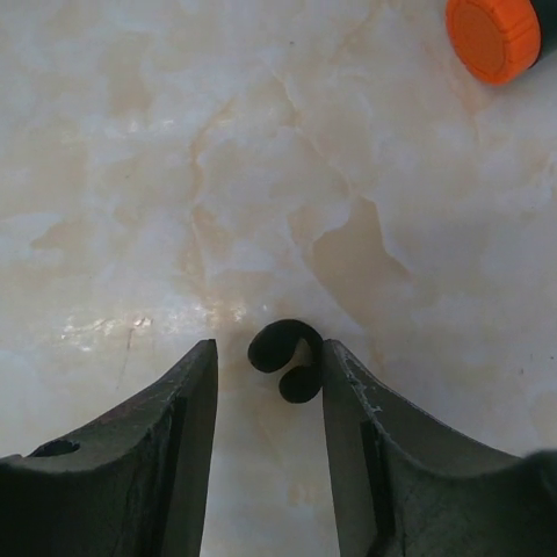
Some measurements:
**Question:** tcp to the earbud at column 274, row 342 along the approach axis, how far
(Unit: cm) Format: JSON
**Answer:** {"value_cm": 1.0}

**Question:** lateral delta fingertips to the earbud at column 274, row 342
(Unit: cm) Format: JSON Positive means right.
**Answer:** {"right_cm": 0.1}

